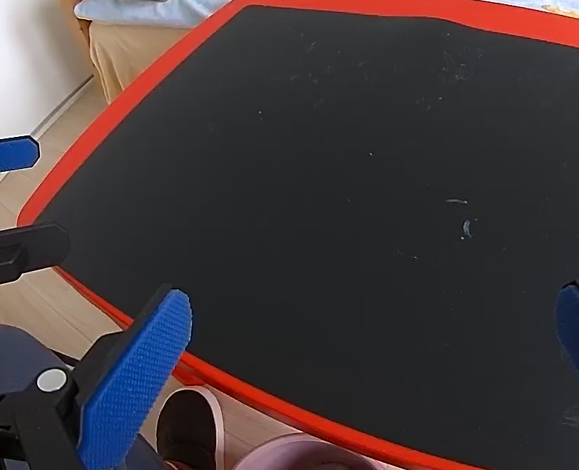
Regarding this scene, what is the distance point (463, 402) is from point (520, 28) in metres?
0.431

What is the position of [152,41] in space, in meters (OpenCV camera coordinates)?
(-0.316, -0.406, 0.864)

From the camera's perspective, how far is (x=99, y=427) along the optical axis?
76mm

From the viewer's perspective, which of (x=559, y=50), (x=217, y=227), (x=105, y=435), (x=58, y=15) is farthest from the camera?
(x=58, y=15)

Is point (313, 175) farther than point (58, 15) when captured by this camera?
No

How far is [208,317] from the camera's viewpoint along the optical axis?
0.304 metres

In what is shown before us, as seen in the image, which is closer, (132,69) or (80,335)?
(80,335)

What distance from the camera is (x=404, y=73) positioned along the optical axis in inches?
16.18

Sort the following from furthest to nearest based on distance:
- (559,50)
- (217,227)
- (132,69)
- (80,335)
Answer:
(132,69) > (80,335) > (559,50) > (217,227)

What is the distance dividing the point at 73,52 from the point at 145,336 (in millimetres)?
1677

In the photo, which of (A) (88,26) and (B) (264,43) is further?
(A) (88,26)

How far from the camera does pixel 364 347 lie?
0.265 meters

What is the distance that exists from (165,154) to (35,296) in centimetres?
82.7

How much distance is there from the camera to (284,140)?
0.391 m

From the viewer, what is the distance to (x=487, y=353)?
0.241m

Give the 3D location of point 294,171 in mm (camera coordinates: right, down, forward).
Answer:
(4, -53, 365)

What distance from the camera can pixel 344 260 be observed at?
0.305 metres

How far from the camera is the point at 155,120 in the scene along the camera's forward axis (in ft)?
1.491

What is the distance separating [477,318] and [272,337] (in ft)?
0.431

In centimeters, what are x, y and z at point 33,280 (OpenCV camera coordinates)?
(-68.0, 14.4, 102.1)

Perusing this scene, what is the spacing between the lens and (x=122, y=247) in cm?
36.0

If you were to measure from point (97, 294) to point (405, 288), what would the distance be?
24.1 cm

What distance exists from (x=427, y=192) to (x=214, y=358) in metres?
0.197
